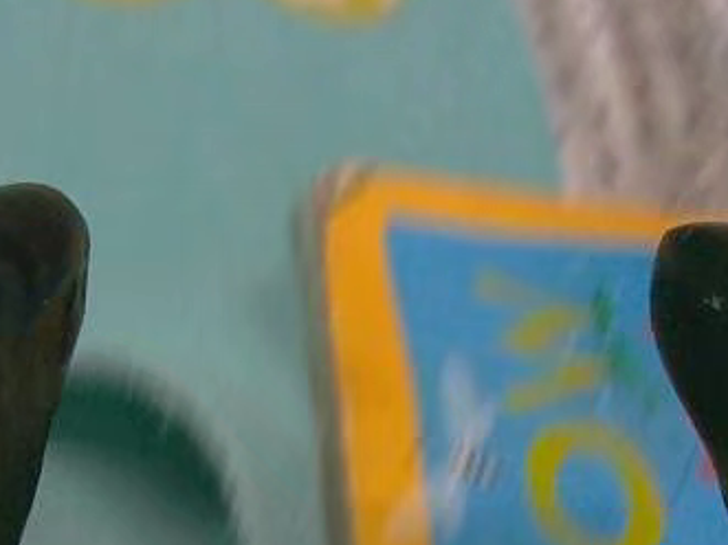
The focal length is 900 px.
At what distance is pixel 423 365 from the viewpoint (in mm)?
183

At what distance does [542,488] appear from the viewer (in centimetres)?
17.7

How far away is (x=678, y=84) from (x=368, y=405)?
0.170m

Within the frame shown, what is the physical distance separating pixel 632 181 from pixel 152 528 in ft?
0.537

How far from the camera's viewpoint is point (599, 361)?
0.658ft

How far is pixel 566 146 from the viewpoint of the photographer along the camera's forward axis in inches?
9.81

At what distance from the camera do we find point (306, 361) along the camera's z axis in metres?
0.182

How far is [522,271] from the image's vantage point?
8.21 inches

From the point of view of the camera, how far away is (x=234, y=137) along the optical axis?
0.210 metres

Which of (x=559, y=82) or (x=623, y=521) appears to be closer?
(x=623, y=521)

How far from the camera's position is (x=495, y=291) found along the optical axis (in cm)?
20.1

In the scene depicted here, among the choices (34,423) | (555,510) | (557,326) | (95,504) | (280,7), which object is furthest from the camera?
(280,7)

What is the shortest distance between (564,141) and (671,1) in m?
0.096

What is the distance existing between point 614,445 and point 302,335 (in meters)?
0.068

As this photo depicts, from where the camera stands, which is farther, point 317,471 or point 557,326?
point 557,326

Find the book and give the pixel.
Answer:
(572, 477)

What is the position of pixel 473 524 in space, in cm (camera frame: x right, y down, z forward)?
(2.0, 4.5, 16.8)

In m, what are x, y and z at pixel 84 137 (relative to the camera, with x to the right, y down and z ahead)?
(-0.063, -0.030, 0.196)
